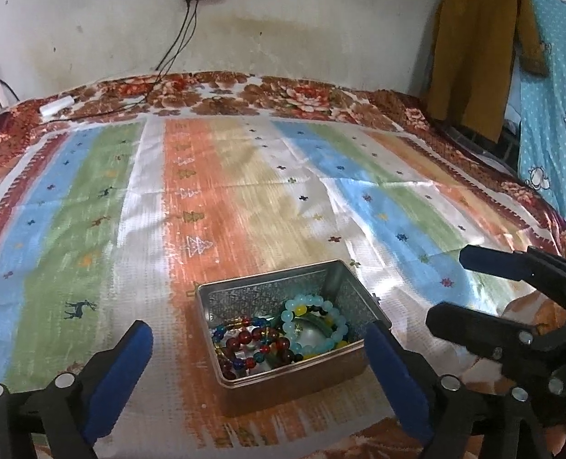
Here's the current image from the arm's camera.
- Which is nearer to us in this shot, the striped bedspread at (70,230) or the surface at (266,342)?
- the surface at (266,342)
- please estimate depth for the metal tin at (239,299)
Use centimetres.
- approximately 24.0 centimetres
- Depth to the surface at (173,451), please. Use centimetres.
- approximately 14.1 centimetres
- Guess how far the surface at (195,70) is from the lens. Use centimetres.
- approximately 98.9 centimetres
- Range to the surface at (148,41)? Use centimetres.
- approximately 83.6 centimetres
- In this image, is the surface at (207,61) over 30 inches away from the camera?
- yes
